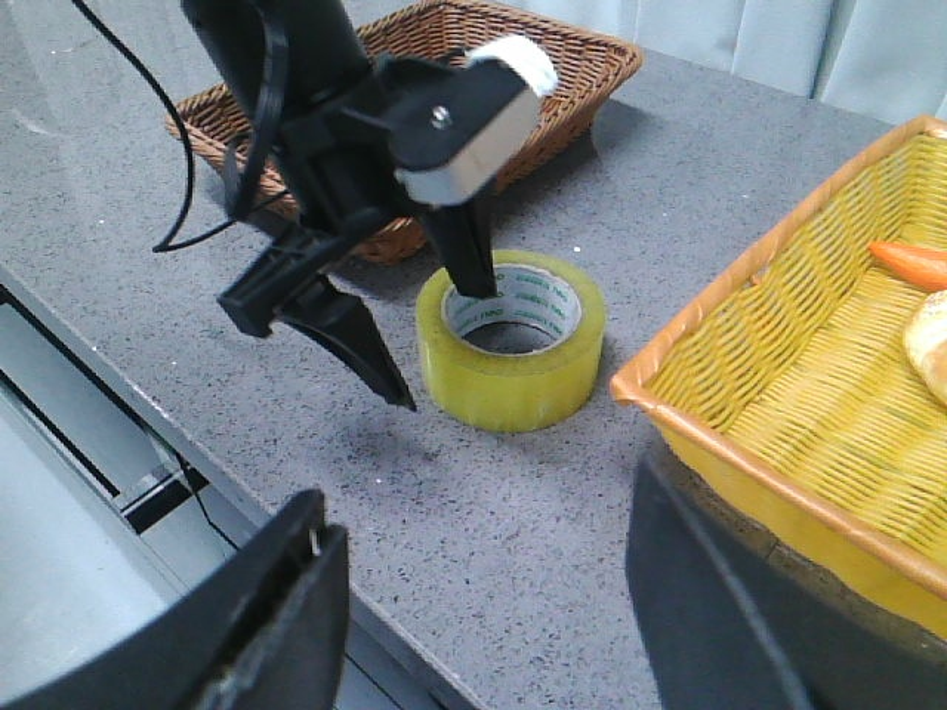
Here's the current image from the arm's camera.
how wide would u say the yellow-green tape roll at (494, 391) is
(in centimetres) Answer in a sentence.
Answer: From the image, the width of the yellow-green tape roll at (494, 391) is estimated at 10.1 centimetres.
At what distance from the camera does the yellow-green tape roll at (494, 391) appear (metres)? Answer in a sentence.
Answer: The camera is separated from the yellow-green tape roll at (494, 391) by 0.394 metres.
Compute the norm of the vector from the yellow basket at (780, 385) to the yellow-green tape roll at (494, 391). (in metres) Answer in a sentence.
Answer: The distance from the yellow basket at (780, 385) to the yellow-green tape roll at (494, 391) is 0.169 metres.
